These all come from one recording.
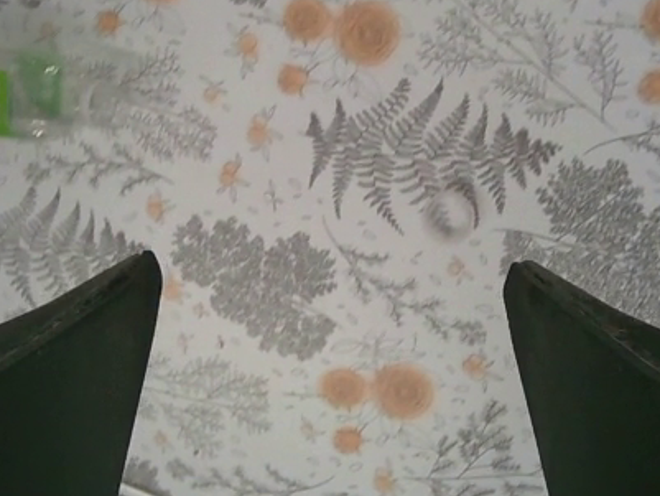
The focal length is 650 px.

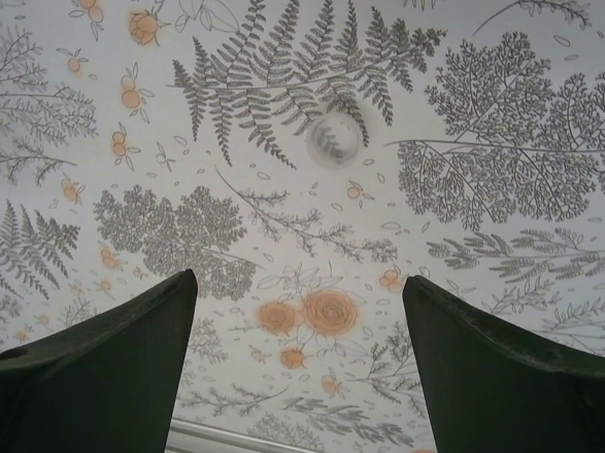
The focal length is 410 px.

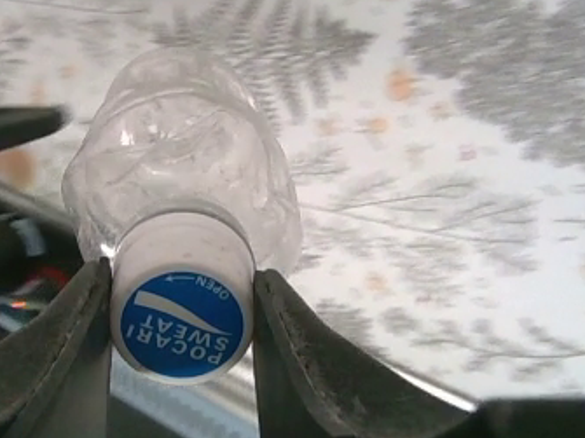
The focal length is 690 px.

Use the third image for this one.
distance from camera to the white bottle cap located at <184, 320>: 131 millimeters.
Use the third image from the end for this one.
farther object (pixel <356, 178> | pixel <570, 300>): Pixel <356, 178>.
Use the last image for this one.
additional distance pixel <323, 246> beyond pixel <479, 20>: 69 millimeters.
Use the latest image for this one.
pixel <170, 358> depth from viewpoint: 133 millimeters.
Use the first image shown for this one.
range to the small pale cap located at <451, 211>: 410 millimeters.
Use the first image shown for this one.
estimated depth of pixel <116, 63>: 443 millimeters.
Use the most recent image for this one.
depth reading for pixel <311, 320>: 111 millimeters.
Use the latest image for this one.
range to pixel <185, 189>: 163 millimeters.
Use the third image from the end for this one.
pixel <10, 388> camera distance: 84 millimeters.
